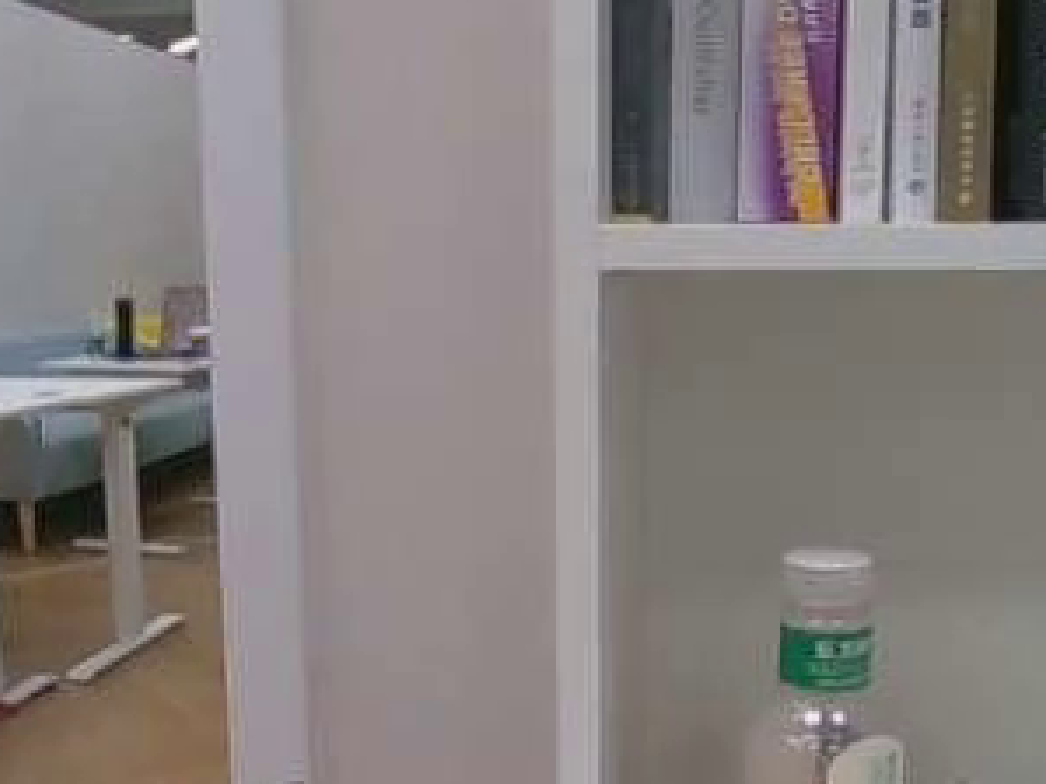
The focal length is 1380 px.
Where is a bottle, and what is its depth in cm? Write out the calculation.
Position in the image: (823, 775)
Edges: (750, 737), (894, 740)
Apparent span = sqrt((894 - 750)**2 + (740 - 737)**2) = 144 px
Physical span ~ 6.1 cm
Depth = focal length * physical span / apparent span = 1380 * 6.1 / 144 = 58.5 cm
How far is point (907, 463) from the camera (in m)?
0.79
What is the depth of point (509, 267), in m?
0.81
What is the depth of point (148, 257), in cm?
701.9
